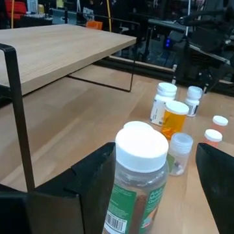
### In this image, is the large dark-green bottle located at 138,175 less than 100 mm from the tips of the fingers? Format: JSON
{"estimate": true}

